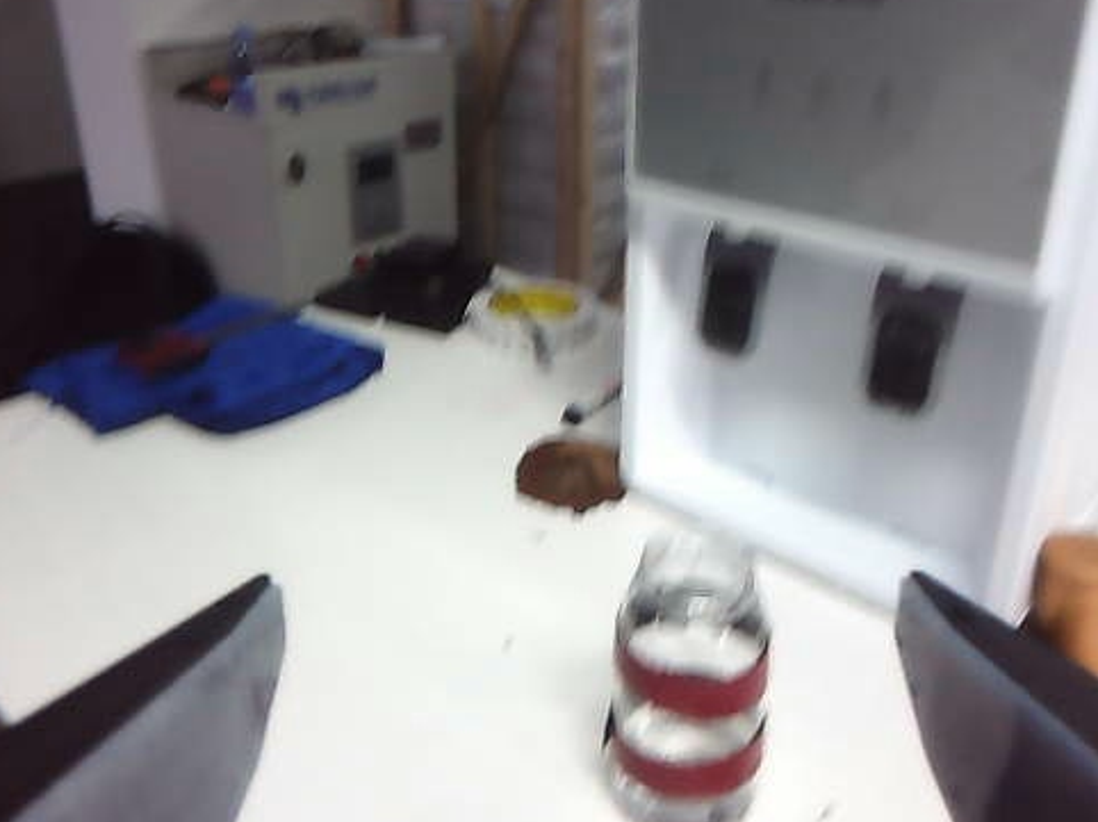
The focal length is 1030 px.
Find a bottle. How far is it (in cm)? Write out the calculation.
Pixel: (684, 722)
Edges: (617, 678), (765, 694)
Span in the image = √((765 − 617)² + (694 − 678)²) = 149 px
Actual span ≈ 5.9 cm
Depth = focal length × actual span / span in the image = 1030 × 5.9 / 149 = 40.8 cm
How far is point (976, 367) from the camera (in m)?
0.537
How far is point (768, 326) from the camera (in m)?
0.617
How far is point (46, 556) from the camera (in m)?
0.627
